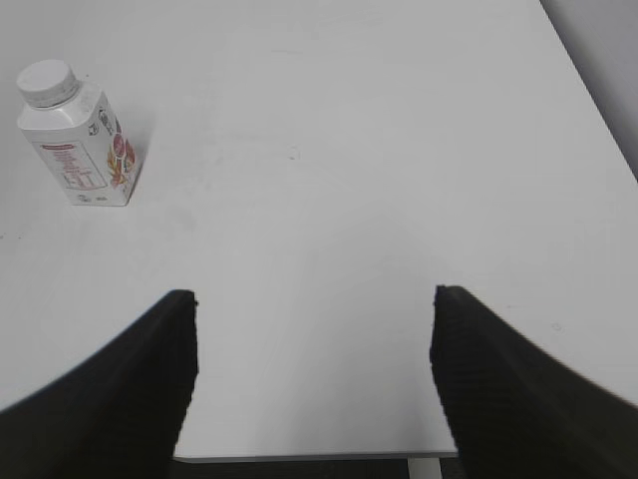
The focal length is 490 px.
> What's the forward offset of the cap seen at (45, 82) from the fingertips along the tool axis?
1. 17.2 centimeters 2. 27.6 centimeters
2
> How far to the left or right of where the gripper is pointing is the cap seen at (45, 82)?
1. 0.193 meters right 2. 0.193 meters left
2
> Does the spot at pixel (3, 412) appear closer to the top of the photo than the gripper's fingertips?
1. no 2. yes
1
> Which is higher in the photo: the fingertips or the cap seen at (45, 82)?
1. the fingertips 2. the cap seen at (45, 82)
2
